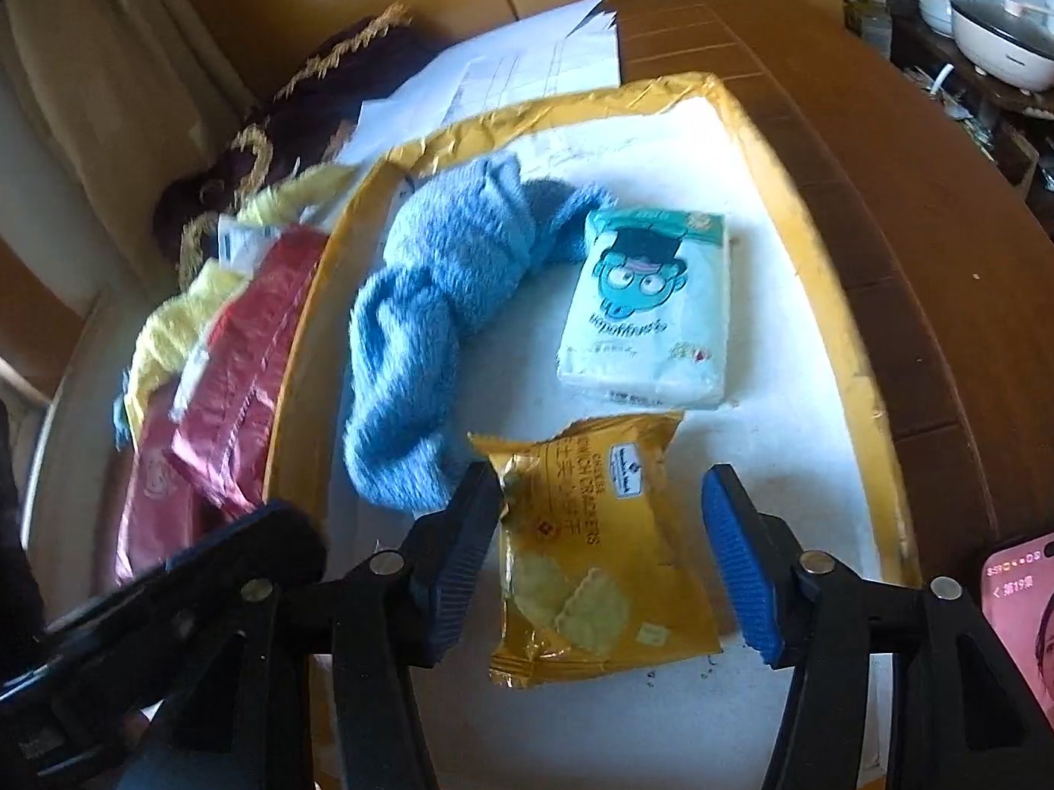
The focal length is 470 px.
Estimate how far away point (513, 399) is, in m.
0.172
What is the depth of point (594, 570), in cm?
10.8
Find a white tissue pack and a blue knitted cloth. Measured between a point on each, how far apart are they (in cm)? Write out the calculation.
White tissue pack: at (645, 331), depth: about 14.5 cm
Blue knitted cloth: at (460, 246), depth: about 16.1 cm
Gap across the image: about 7.2 cm
Depth gap = 16.1 - 14.5 = 1.6 cm
Distance = sqrt(gap across the image^2 + depth gap^2) = sqrt(7.2^2 + 1.6^2) = 7.4 cm
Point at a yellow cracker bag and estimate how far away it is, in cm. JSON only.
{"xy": [599, 591], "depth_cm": 10.6}
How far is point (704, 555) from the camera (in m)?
0.122
